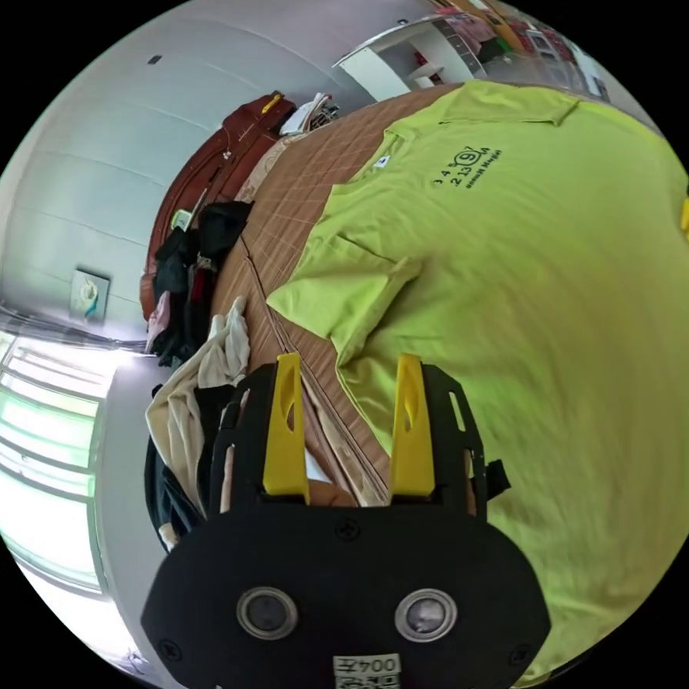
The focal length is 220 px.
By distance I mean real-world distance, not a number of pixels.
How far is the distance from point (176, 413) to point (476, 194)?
55.6 centimetres

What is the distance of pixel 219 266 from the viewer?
1.16 meters

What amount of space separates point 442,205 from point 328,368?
0.25 m

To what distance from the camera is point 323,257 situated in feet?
1.12

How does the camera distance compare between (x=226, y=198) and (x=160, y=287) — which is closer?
(x=160, y=287)

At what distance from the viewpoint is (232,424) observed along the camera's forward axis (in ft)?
0.25

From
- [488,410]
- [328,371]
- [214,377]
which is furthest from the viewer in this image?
[214,377]

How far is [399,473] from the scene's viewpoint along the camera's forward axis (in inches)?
2.43

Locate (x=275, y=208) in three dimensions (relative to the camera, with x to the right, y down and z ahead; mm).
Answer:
(-251, -498, 696)

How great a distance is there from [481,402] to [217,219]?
4.697ft

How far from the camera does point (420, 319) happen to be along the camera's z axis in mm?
202

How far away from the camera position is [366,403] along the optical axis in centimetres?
20.5

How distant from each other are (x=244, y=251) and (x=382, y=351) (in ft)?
2.60

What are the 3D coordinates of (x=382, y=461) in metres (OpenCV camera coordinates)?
(0.036, 0.110, 0.188)

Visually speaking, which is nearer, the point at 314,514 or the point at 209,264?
the point at 314,514

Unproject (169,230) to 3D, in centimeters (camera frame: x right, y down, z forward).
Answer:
(-136.1, -92.5, 126.8)

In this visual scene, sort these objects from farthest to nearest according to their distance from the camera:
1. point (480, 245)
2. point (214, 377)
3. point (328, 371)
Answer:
point (214, 377) → point (328, 371) → point (480, 245)

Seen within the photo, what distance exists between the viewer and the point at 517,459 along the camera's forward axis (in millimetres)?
109

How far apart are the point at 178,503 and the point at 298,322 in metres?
0.37

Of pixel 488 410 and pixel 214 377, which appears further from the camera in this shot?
pixel 214 377

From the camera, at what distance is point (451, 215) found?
0.21 metres

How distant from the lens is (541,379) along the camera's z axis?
11.6cm

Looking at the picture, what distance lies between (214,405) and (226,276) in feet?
2.45
